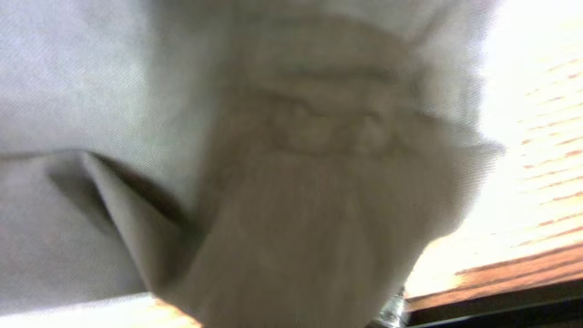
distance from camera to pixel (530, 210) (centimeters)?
9.3 centimeters
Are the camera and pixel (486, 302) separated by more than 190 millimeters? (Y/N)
N
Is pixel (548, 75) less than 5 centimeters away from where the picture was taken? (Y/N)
N
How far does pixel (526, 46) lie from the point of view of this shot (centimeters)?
6.9 centimeters
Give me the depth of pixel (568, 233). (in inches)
3.8 inches
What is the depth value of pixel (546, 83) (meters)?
0.073 meters
